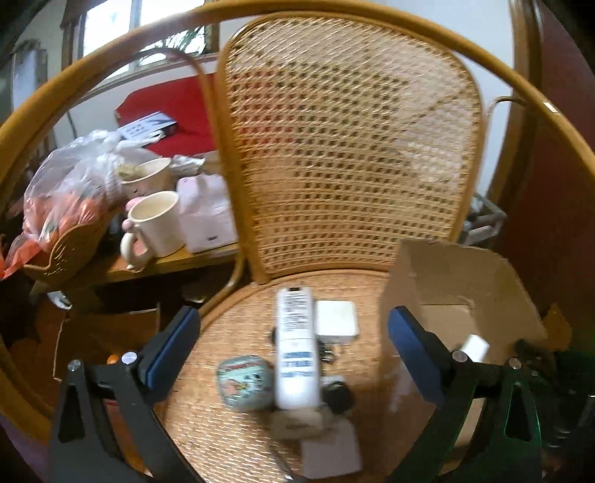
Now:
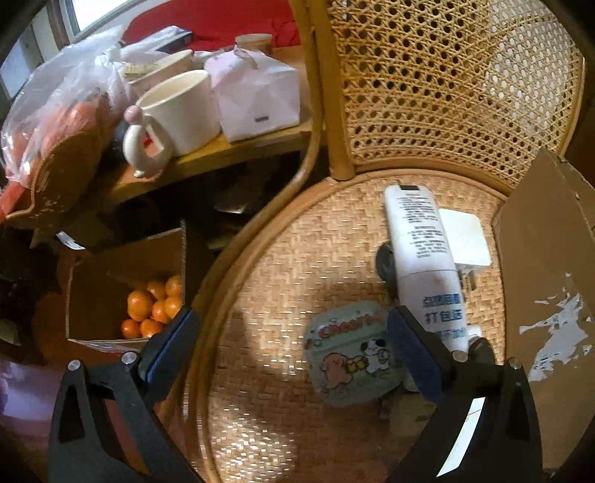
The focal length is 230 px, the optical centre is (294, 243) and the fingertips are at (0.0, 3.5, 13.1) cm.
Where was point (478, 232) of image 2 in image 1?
[350, 313]
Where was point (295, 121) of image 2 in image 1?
[236, 239]
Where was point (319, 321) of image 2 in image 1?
[224, 363]
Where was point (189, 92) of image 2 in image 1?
[165, 214]
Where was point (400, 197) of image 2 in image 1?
[285, 296]
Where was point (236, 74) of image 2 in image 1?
[195, 206]
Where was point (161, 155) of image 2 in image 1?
[145, 255]
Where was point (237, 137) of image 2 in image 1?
[196, 250]
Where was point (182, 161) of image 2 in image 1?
[159, 261]
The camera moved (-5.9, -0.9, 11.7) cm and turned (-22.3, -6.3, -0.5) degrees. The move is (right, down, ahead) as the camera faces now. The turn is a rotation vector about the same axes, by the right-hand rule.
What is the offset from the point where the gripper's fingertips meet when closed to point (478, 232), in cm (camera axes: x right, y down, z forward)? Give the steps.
Match in image 1: (350, 313)
Lens distortion: too large to triangulate
Depth by eye ~ 14.7 cm
Right of the camera ~ 15.5 cm
Down from the camera ~ -0.9 cm
From the fingertips = (right, down, depth) - fingertips = (15.5, -0.9, 14.7) - (0.0, 3.5, 13.1) = (15.5, -4.4, 1.6) cm
Between the fingers? no
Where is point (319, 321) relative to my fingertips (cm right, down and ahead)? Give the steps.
Match in image 1: (224, 363)
Lens distortion: too large to triangulate
Depth by eye ~ 12.0 cm
Right of the camera ~ 1.4 cm
Down from the camera ~ 4.3 cm
From the fingertips = (right, down, depth) - fingertips = (1.4, 4.3, 12.0) - (0.0, 3.5, 13.1) = (1.4, 0.8, -1.1) cm
Between the fingers? yes
